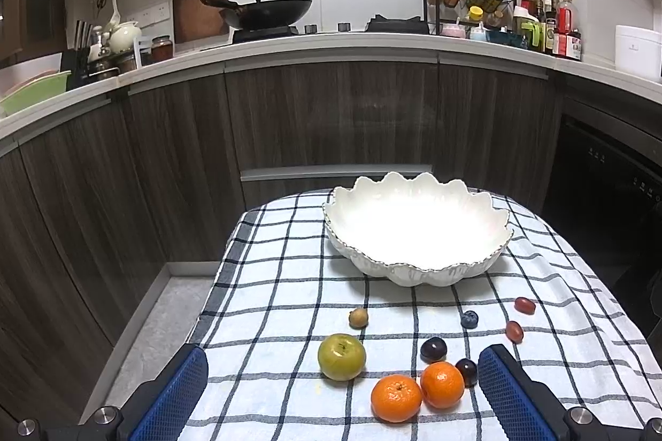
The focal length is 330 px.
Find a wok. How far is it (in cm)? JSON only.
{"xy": [267, 13], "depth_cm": 82.1}
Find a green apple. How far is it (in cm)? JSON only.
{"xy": [341, 356], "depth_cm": 29.7}
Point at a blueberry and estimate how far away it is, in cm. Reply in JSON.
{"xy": [468, 318], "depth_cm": 36.4}
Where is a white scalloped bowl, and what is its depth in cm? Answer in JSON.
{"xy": [419, 232], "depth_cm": 54.1}
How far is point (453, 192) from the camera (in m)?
0.558
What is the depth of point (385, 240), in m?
0.524
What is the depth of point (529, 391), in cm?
7.6
